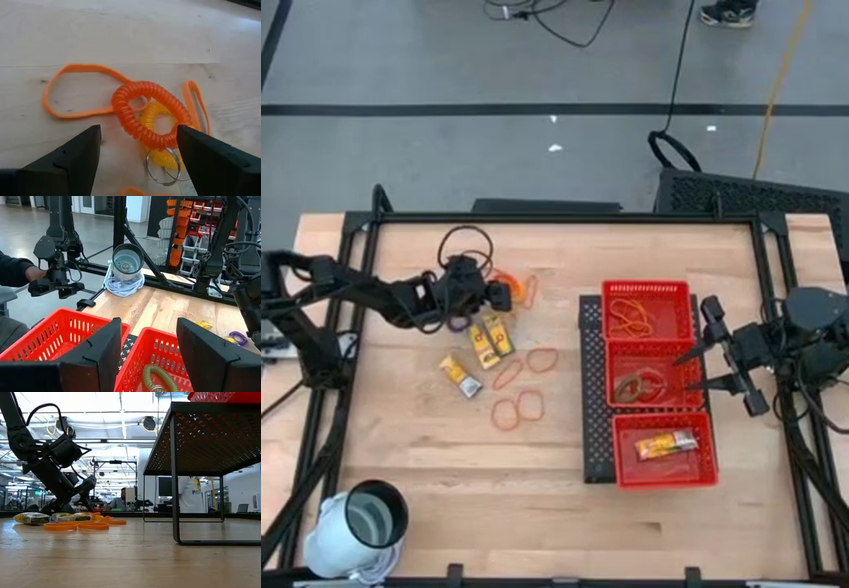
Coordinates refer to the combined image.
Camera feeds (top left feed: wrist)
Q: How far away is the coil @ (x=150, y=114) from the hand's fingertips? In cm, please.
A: 2.3 centimeters
